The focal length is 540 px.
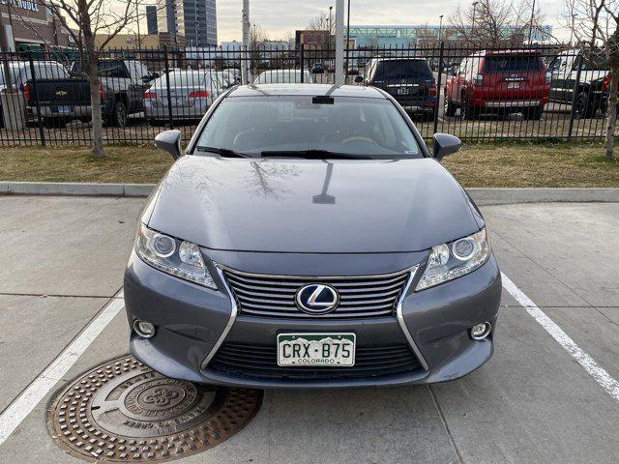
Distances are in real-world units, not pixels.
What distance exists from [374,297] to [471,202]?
1064mm

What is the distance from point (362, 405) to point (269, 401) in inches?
19.2

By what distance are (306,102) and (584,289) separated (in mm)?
2691

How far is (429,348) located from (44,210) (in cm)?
571

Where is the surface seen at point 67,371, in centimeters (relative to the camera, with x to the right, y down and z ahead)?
(-140, 81, 310)

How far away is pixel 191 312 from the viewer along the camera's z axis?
7.83ft

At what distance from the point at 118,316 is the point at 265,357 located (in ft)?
5.96

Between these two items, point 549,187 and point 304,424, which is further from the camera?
point 549,187

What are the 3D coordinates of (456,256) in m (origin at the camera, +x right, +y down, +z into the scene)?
(0.71, 0.12, 2.58)

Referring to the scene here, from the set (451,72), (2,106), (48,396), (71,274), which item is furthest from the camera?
(451,72)

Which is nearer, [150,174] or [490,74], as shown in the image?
[150,174]

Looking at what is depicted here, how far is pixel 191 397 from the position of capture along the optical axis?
285cm

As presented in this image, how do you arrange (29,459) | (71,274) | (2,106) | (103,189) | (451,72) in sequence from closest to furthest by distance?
(29,459) → (71,274) → (103,189) → (2,106) → (451,72)

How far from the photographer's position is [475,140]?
11.3 m

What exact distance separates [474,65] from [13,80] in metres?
12.2

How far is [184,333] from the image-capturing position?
7.98ft

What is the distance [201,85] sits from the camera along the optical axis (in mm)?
12680

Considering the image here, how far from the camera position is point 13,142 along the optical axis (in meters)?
11.4

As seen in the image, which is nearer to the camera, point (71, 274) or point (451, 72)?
point (71, 274)

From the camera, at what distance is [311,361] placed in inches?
92.8

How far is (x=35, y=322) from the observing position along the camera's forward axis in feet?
12.1

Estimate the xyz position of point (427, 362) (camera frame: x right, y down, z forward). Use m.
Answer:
(0.54, 0.59, 2.44)

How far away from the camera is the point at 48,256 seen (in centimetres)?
496
